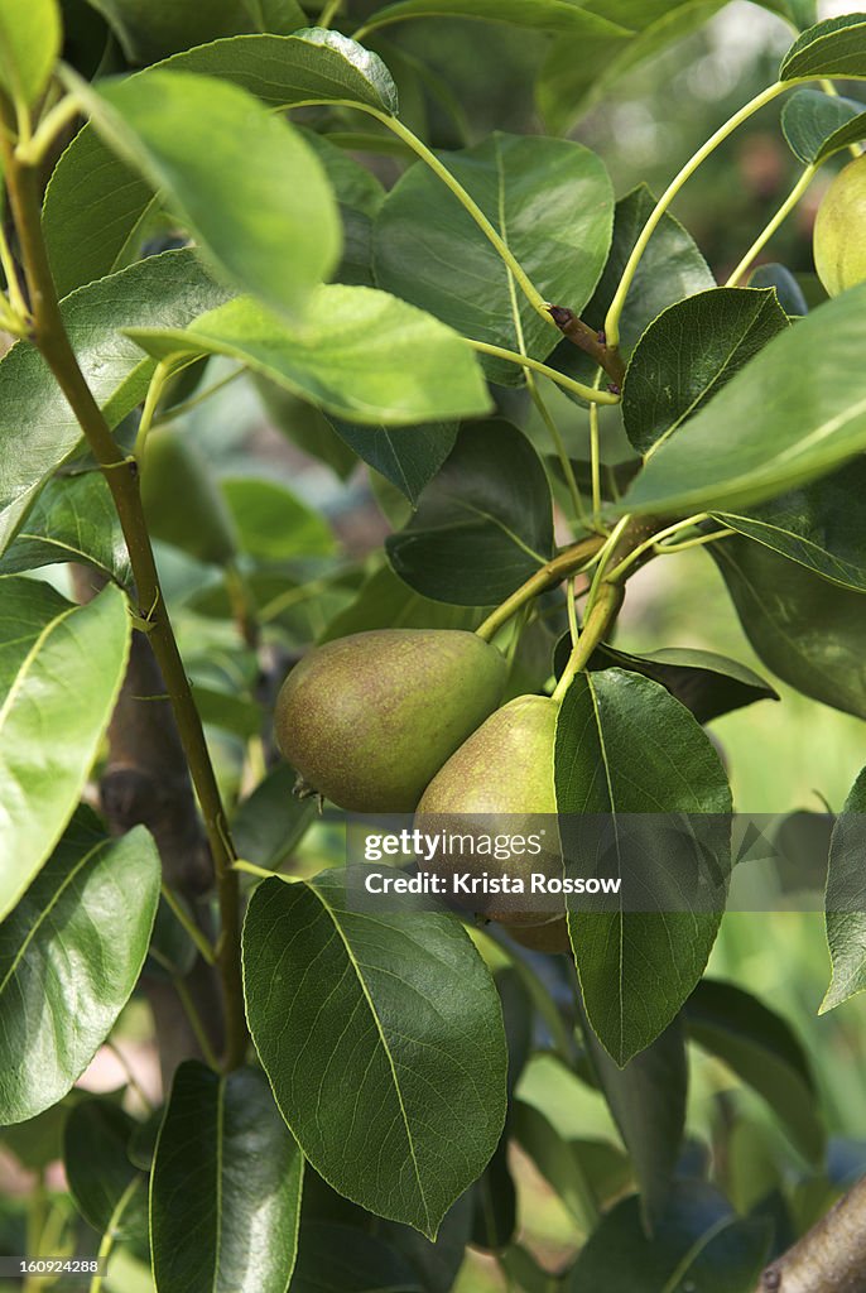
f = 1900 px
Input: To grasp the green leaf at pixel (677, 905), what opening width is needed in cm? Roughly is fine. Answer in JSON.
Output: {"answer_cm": 4}
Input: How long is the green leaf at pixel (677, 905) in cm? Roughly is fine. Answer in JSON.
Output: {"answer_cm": 10}
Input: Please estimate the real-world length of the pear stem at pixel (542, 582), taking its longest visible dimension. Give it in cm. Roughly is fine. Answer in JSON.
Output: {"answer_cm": 5}
